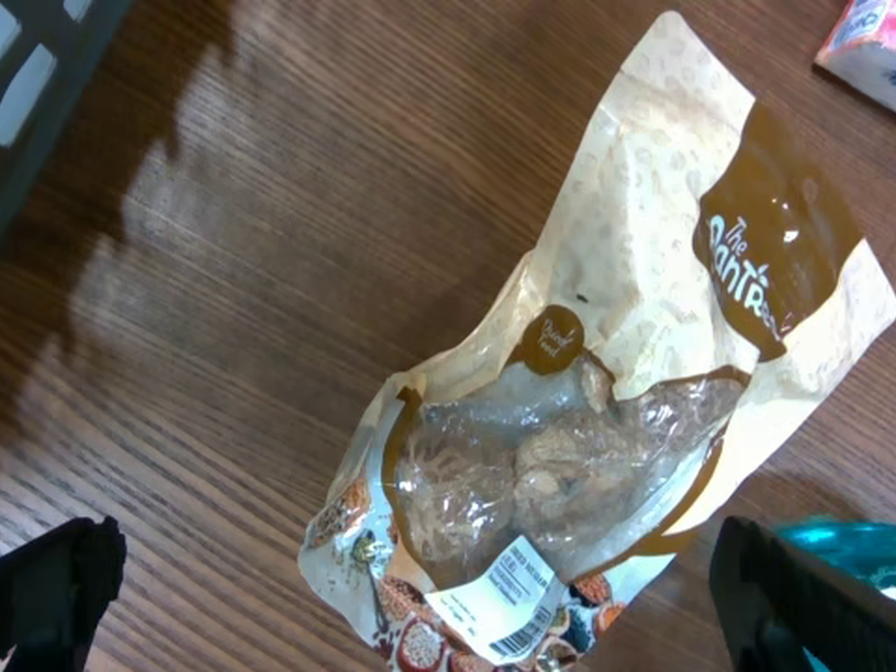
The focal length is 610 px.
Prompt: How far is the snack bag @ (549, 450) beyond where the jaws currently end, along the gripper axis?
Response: 8.2 centimeters

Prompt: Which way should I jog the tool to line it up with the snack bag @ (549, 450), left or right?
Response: Right

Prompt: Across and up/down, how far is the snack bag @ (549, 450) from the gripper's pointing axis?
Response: Right by 4.3 centimeters, then down by 4.2 centimeters

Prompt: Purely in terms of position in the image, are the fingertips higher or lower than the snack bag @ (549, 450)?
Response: Lower

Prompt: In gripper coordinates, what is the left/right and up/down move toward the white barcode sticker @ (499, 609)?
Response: Right by 2.8 centimeters, then down by 9.3 centimeters

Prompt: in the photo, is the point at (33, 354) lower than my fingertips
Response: No

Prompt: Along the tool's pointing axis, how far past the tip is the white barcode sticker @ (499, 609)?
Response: 6.6 centimeters

